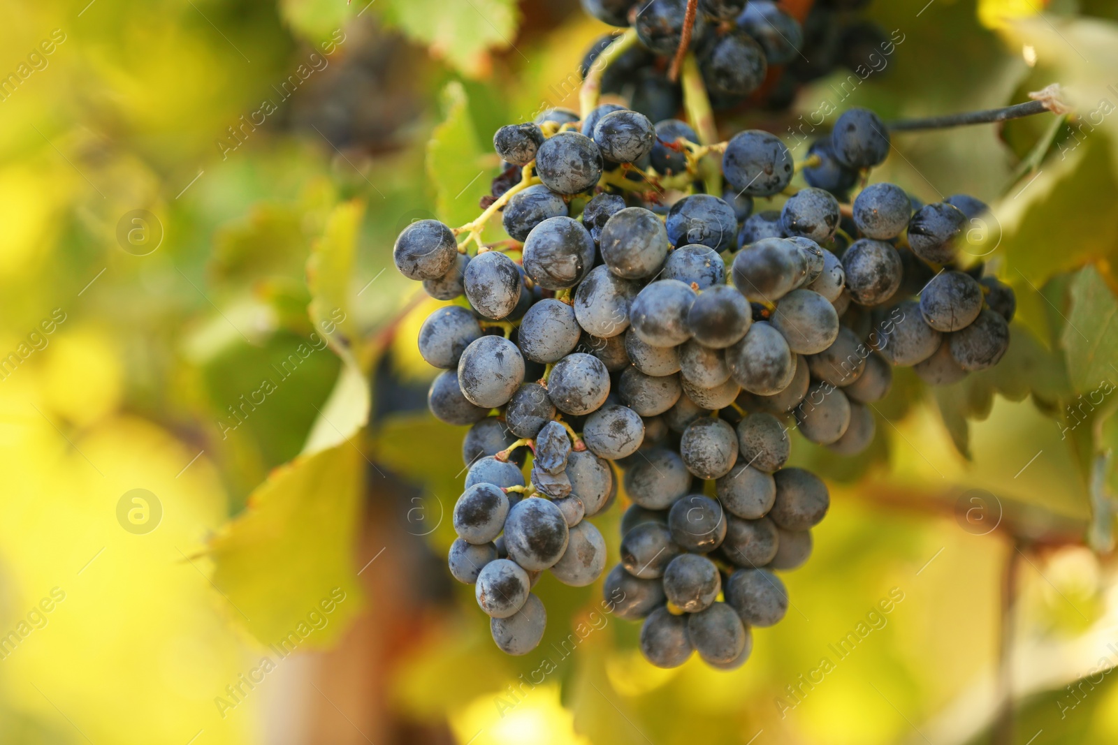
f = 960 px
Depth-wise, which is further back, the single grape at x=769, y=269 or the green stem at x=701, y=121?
green stem
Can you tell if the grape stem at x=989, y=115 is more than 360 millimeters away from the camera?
No.
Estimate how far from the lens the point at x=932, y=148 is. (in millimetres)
256
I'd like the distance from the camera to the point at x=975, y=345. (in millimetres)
191
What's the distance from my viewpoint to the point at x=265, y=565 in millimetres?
262
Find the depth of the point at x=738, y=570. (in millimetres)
194
